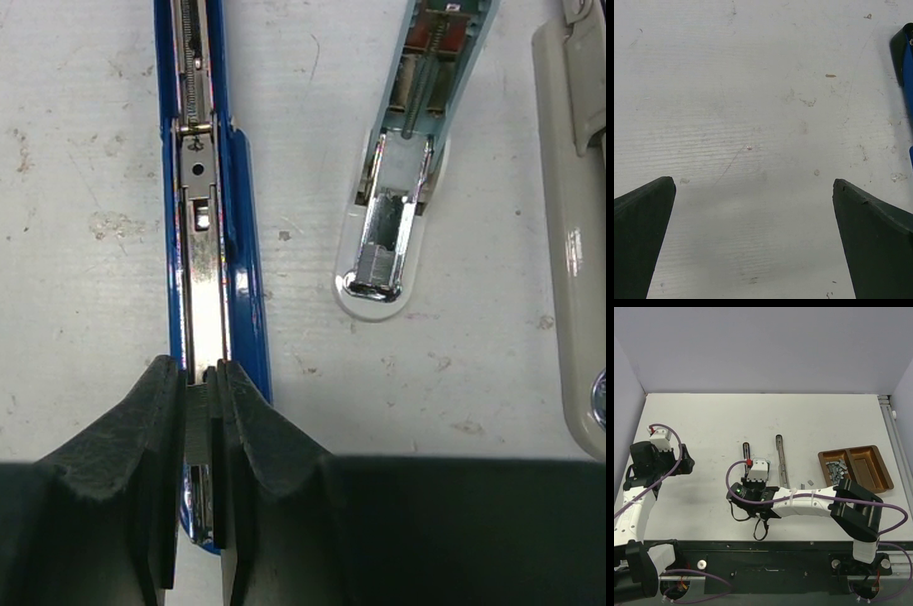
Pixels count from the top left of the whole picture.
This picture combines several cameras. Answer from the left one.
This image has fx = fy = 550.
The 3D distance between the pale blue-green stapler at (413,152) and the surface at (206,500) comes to 0.127 metres.
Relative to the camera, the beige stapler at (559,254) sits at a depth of 0.203 metres.
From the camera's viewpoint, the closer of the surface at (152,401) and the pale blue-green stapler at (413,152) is the surface at (152,401).
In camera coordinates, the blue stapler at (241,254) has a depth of 0.186 metres.
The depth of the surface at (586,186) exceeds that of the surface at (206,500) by 0.040 metres.
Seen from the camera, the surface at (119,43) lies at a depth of 0.211 metres.
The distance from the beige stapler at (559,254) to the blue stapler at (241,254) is 0.108 metres.
